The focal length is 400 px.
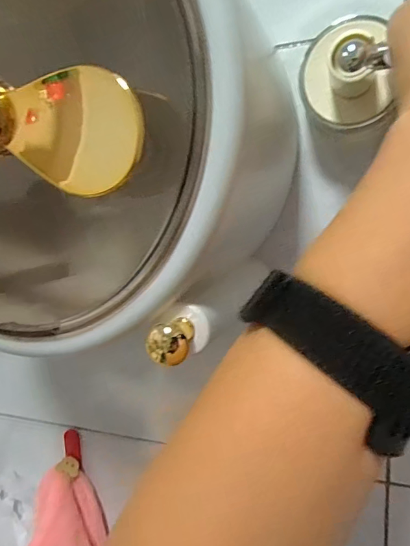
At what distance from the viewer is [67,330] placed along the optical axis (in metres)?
0.188

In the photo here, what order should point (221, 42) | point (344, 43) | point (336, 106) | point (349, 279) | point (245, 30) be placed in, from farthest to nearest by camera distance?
point (245, 30)
point (336, 106)
point (344, 43)
point (221, 42)
point (349, 279)

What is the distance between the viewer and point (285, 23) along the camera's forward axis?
25.5 centimetres

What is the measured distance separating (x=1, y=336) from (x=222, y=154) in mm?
138

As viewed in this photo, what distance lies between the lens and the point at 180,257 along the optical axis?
0.537ft

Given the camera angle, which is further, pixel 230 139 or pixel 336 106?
pixel 336 106

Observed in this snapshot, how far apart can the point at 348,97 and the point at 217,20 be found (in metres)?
0.117

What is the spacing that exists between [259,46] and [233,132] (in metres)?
0.144

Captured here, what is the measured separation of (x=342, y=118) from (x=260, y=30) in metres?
0.082

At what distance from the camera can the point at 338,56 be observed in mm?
198

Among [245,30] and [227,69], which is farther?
[245,30]

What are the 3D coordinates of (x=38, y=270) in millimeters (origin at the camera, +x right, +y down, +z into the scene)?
(-131, -2, 318)

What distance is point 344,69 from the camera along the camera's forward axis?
198 millimetres

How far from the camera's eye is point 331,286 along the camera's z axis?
124 mm

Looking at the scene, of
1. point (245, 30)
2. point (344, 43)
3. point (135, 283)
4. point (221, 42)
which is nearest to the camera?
point (221, 42)

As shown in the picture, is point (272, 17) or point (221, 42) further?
point (272, 17)

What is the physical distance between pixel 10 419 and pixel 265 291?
0.390 m

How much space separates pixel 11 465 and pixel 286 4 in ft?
1.526

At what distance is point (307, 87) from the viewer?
23.2 cm

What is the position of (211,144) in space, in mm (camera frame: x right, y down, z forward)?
(3, -48, 149)

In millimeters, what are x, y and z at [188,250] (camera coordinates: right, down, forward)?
(-7, -9, 163)

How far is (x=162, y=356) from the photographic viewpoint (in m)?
0.163

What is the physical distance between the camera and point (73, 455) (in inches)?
14.74
